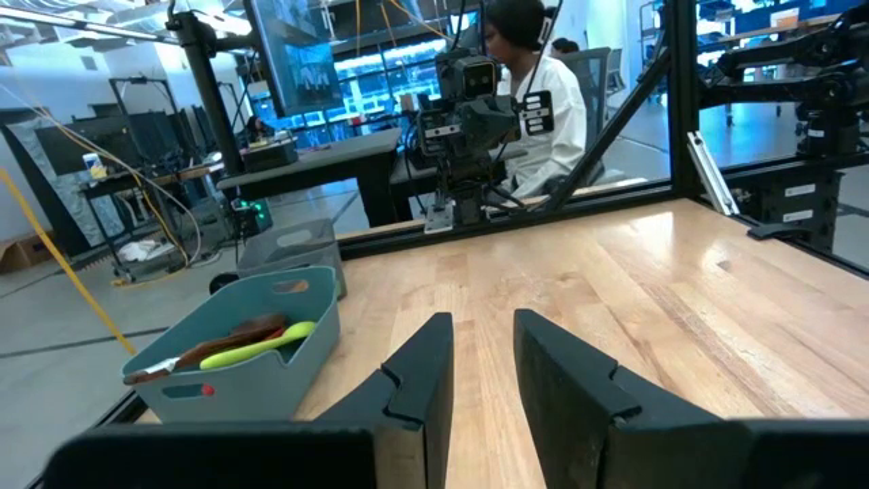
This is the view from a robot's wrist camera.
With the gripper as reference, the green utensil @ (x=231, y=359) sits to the left.
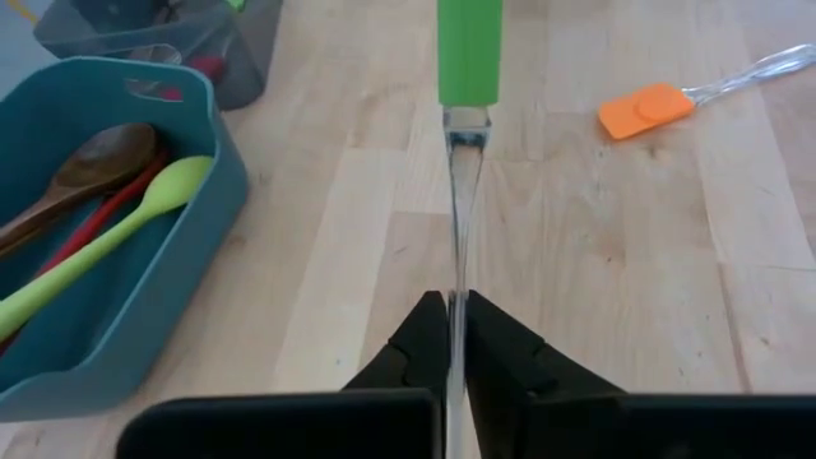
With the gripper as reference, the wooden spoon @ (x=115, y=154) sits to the left.
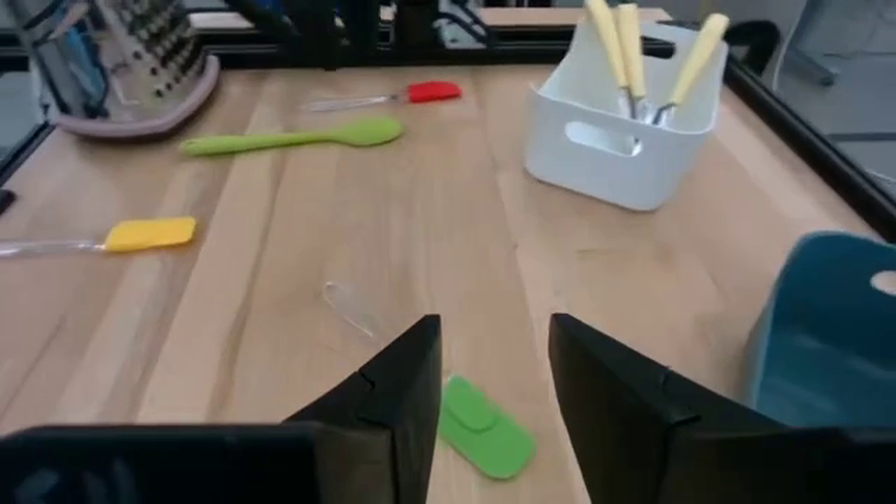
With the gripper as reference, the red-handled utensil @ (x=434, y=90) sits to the left.
